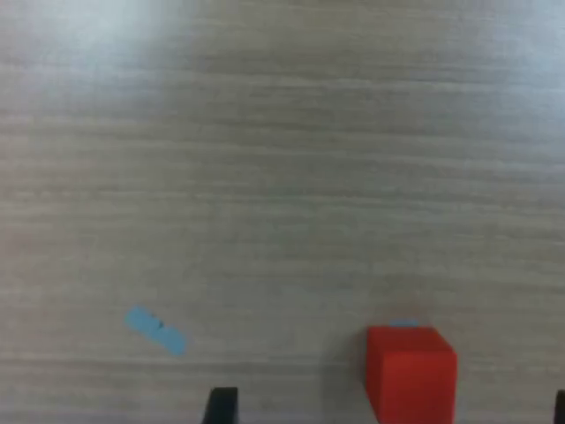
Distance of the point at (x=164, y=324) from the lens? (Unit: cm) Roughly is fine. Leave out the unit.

20

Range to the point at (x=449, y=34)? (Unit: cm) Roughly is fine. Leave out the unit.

19

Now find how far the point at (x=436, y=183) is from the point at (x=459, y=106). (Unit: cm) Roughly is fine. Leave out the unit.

3

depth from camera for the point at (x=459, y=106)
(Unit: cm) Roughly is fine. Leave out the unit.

19

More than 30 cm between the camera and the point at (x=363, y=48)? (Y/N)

N

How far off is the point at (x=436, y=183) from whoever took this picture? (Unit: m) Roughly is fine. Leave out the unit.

0.20

